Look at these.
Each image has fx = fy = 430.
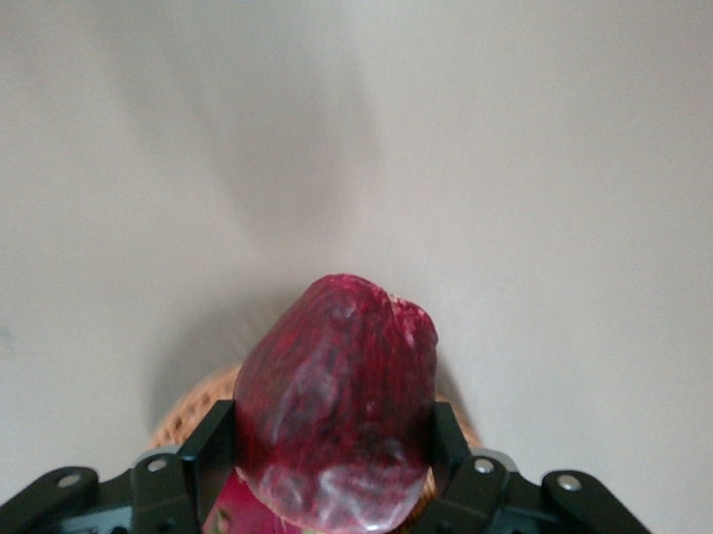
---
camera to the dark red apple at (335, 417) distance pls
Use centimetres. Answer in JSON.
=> {"estimate_cm": 12.9}
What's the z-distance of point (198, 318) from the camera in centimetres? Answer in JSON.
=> {"estimate_cm": 31.8}
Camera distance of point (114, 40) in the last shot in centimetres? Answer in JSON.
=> {"estimate_cm": 26.6}
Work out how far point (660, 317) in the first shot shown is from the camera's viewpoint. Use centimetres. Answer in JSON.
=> {"estimate_cm": 31.6}
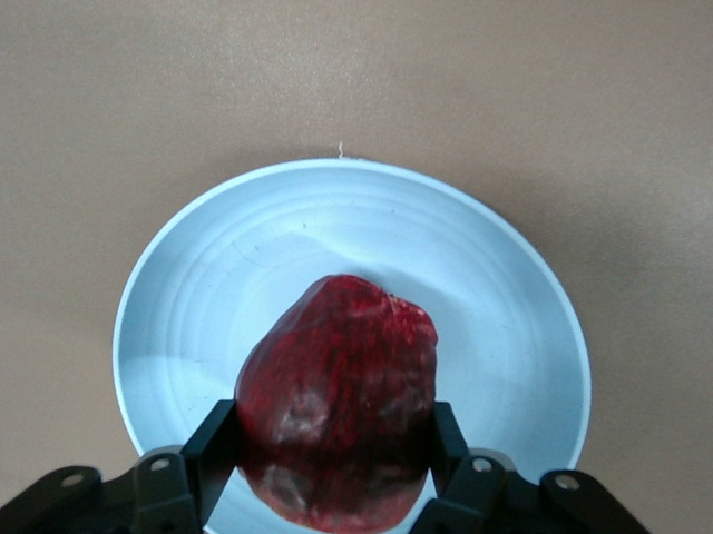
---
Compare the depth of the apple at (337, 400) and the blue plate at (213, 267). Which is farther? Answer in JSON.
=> {"estimate": "blue plate"}
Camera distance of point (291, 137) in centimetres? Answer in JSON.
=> {"estimate_cm": 17.7}
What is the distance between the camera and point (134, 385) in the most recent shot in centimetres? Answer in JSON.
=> {"estimate_cm": 19.1}
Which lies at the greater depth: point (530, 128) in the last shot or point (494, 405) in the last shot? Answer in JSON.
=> {"estimate": "point (494, 405) in the last shot"}
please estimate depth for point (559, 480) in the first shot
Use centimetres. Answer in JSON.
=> {"estimate_cm": 10.3}
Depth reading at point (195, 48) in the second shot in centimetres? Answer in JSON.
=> {"estimate_cm": 17.2}
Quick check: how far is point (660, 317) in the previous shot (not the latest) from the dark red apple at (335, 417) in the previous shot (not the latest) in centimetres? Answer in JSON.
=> {"estimate_cm": 29.6}
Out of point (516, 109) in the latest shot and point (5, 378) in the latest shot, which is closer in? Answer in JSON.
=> {"estimate": "point (516, 109) in the latest shot"}
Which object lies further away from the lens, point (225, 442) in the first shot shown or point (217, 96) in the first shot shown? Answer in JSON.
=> {"estimate": "point (217, 96) in the first shot shown"}
